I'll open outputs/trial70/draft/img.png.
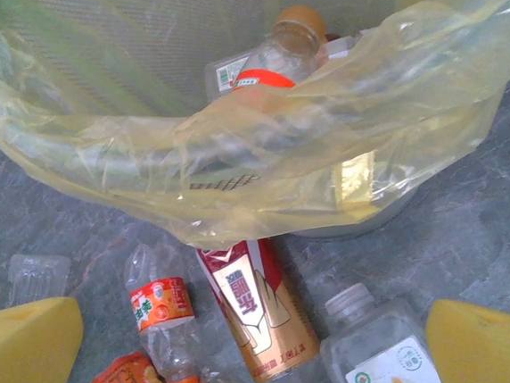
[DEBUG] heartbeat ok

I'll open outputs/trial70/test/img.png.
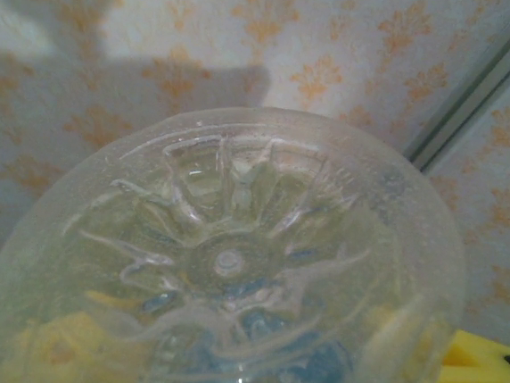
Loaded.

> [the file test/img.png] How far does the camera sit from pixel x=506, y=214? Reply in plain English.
Depth: 0.404 m.
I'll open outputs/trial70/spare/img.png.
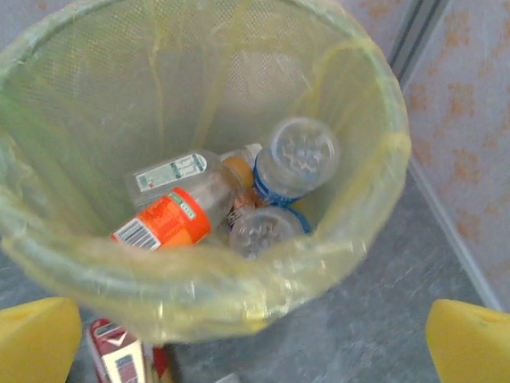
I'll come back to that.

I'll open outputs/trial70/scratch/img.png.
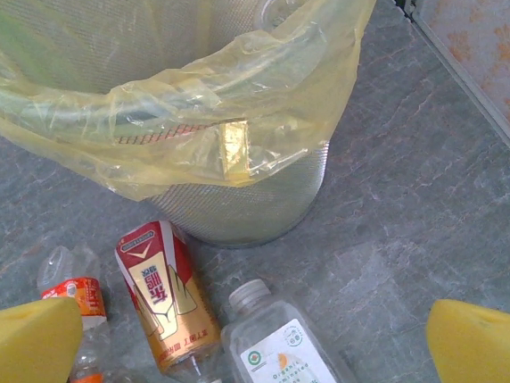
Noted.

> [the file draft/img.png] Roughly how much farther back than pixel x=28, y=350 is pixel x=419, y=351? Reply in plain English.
0.182 m farther.
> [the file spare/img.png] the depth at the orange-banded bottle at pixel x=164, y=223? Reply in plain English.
The orange-banded bottle at pixel x=164, y=223 sits about 0.305 m away.
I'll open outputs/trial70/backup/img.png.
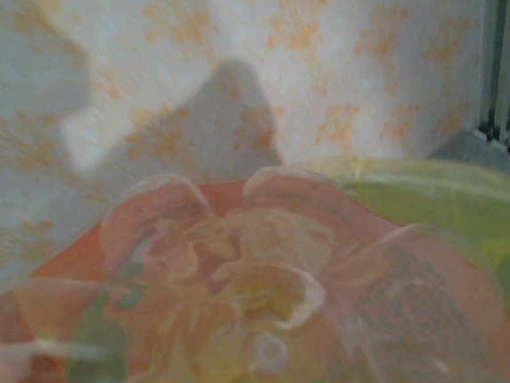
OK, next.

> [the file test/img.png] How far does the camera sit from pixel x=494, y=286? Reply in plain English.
0.426 m, roughly.
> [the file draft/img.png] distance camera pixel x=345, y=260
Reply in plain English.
Its depth is about 0.345 m.
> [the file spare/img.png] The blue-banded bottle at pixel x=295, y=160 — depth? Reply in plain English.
Depth: 0.298 m.
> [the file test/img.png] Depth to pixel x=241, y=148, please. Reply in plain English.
Roughly 0.142 m from the viewpoint.
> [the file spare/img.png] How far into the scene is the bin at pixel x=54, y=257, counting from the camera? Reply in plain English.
The bin at pixel x=54, y=257 sits about 0.158 m away.
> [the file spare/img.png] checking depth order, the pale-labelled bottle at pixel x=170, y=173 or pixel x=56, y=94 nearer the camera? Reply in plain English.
Pretty sure it's pixel x=56, y=94.
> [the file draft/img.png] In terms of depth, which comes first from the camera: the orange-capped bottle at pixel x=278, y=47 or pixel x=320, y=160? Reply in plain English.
Pixel x=320, y=160.
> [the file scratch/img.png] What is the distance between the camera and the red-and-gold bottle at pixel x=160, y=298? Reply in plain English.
Depth: 0.329 m.
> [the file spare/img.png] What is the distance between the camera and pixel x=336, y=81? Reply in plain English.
0.280 m.
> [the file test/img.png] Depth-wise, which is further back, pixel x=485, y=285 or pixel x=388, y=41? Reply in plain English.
My answer is pixel x=485, y=285.
